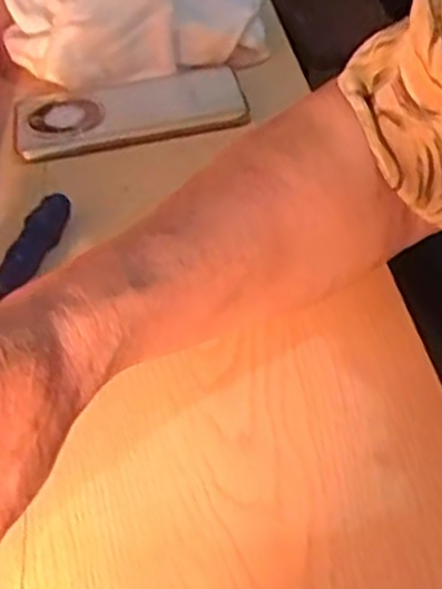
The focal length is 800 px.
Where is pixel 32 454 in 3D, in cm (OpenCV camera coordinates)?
(-5.3, 4.5, 22.1)

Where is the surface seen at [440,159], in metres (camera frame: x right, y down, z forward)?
(0.093, -0.057, 0.352)

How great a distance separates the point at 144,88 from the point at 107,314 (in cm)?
40.2

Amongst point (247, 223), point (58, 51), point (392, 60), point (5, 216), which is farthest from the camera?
point (58, 51)

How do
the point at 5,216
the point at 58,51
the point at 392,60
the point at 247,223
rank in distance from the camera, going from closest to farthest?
1. the point at 247,223
2. the point at 392,60
3. the point at 5,216
4. the point at 58,51

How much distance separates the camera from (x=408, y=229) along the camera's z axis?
0.389 meters

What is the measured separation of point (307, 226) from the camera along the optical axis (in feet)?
1.092

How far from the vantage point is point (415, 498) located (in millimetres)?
327

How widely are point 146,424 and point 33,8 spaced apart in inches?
16.69

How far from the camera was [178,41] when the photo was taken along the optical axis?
610 millimetres

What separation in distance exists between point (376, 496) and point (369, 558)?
0.101 feet

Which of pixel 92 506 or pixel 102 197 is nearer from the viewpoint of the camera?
pixel 92 506

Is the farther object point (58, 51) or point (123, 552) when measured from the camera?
point (58, 51)

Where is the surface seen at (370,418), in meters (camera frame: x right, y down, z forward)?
(0.068, 0.057, 0.364)

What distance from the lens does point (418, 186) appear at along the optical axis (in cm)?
36.1

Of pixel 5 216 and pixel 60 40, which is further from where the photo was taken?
pixel 60 40

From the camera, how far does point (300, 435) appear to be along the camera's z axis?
361mm

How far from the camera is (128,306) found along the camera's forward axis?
256 millimetres

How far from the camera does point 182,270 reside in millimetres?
278

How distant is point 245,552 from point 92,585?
2.44 inches

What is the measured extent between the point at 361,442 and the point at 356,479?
21 mm

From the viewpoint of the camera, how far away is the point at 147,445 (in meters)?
0.358

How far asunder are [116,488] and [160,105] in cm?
36.0
